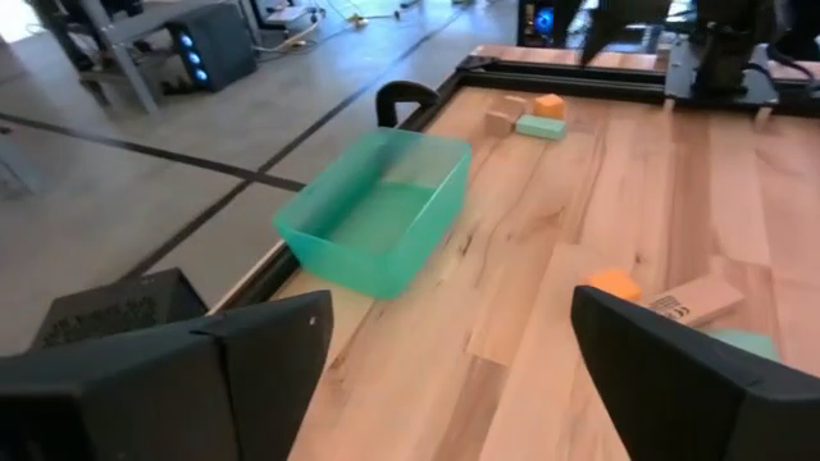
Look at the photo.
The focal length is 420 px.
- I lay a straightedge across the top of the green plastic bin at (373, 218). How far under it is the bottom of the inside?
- ~2.6 inches.
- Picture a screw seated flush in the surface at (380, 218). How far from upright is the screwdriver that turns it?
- ~1 deg.
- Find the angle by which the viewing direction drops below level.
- ~42 deg.
